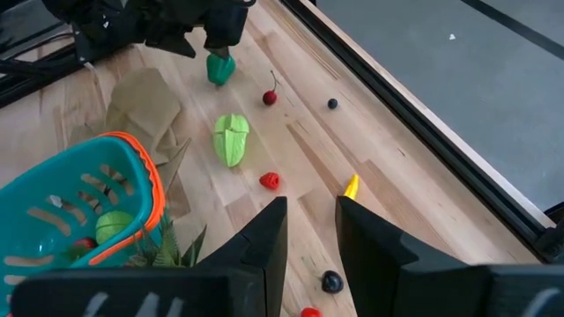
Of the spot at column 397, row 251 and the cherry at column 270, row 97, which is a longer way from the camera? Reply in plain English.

My answer is the cherry at column 270, row 97.

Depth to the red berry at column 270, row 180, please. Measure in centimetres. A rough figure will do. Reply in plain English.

About 38 centimetres.

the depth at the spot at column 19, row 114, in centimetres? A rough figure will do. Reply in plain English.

Roughly 58 centimetres from the viewpoint.

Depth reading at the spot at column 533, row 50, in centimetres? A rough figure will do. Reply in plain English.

Approximately 147 centimetres.

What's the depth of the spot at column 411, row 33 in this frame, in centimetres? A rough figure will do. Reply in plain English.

It's about 168 centimetres away.

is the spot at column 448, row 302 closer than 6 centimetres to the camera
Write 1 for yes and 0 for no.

1

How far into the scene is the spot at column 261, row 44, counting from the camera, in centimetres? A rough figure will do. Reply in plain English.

Close to 54 centimetres.

